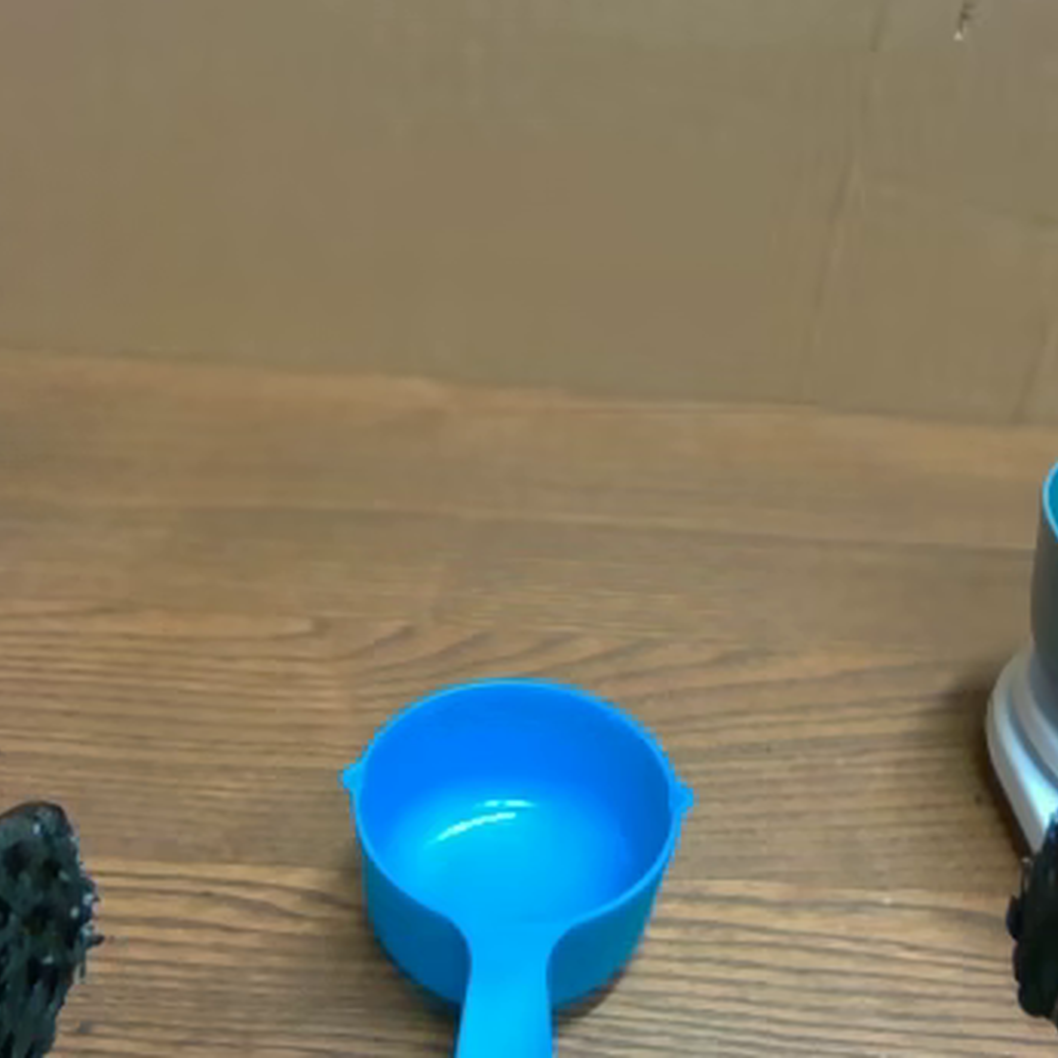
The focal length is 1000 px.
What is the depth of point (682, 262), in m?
0.592
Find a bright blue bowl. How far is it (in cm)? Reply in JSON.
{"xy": [519, 795], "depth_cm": 31.3}
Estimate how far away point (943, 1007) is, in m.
0.273
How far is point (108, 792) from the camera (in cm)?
31.4
